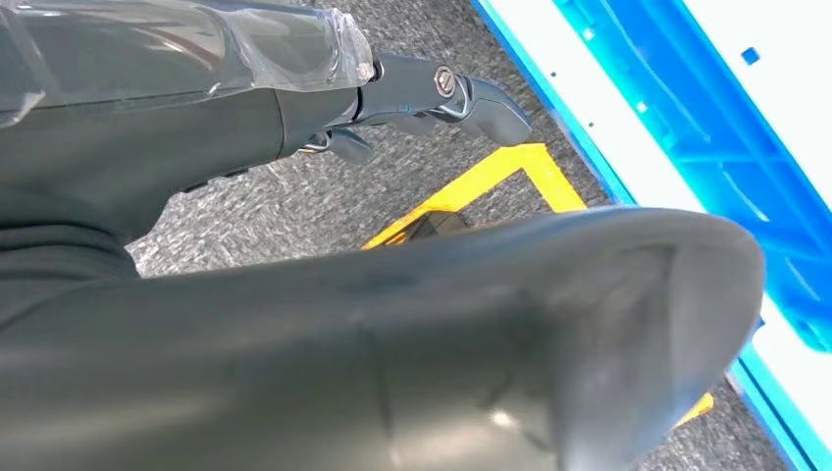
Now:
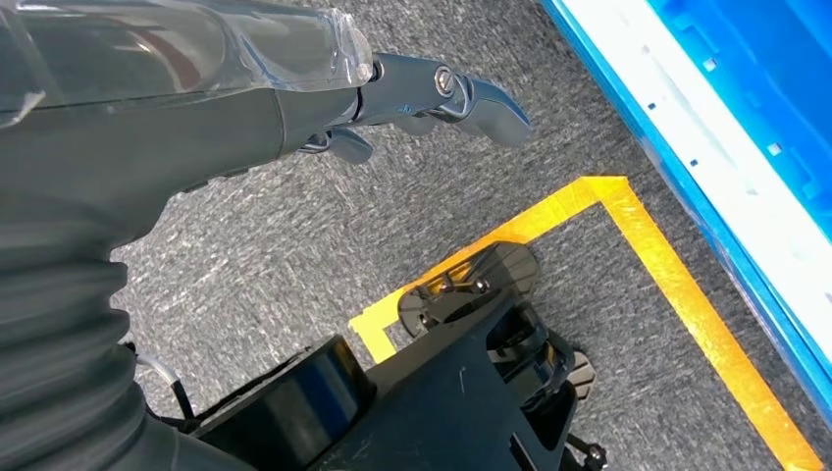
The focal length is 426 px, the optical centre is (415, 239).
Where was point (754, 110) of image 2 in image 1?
[625, 73]
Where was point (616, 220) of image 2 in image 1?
[537, 184]
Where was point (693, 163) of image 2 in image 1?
[590, 124]
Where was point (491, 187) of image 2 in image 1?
[421, 159]
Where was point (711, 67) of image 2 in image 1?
[590, 36]
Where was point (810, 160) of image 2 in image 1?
[668, 115]
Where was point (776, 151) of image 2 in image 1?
[643, 108]
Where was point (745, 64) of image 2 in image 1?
[615, 33]
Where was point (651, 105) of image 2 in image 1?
[553, 73]
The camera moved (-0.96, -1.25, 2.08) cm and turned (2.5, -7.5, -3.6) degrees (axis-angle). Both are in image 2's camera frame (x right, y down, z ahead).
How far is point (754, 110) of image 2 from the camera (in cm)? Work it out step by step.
Match in image 1: (625, 73)
Lens distortion: small
Without the rotation = (625, 73) rotated by (-2.5, 7.5, 3.6) degrees = (706, 98)
Shift in x = 706 - 754 = -48 px
Pixels from centre = 706 - 415 = 291 px
Depth = (focal length * move right - pixels from centre * move ahead) / shift = (426 * (-0.96) - 291 * 2.08) / (-48) = (-408.96 - 605.28) / (-48) = -1014.24 / (-48) = 21.1 cm
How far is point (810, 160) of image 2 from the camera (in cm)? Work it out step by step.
Match in image 1: (668, 115)
Lens distortion: small
Without the rotation = (668, 115) rotated by (-2.5, 7.5, 3.6) degrees = (754, 143)
Shift in x = 754 - 810 = -56 px
Pixels from centre = 754 - 415 = 339 px
Depth = (focal length * move right - pixels from centre * move ahead) / shift = (426 * (-0.96) - 339 * 2.08) / (-56) = (-408.96 - 705.12) / (-56) = -1114.08 / (-56) = 19.9 cm
